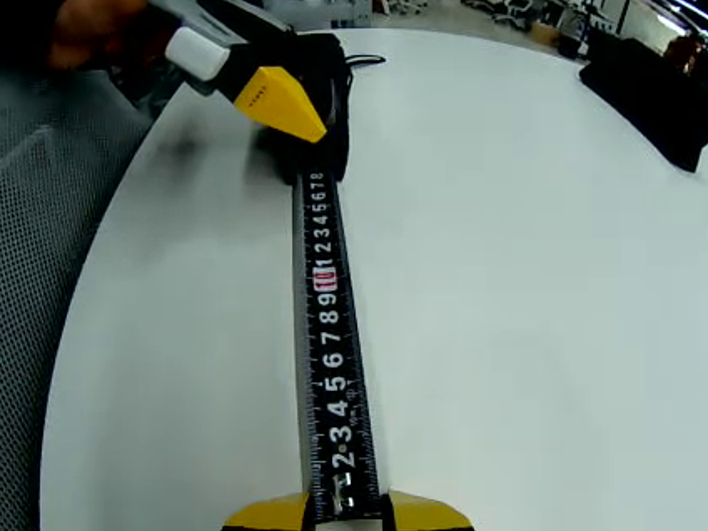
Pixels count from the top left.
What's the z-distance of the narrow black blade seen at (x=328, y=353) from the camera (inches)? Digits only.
5.4

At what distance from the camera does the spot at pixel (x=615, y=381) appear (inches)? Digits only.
5.6

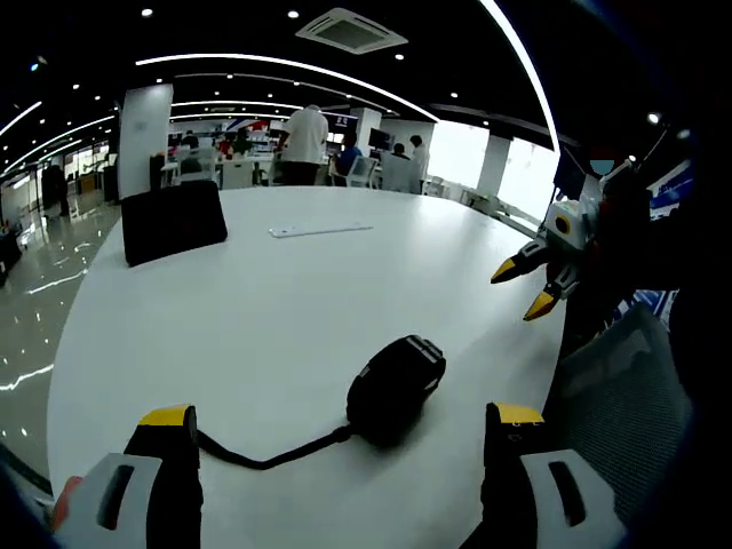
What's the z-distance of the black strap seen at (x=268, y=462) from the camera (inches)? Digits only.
5.9

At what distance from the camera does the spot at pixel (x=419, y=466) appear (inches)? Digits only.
6.6

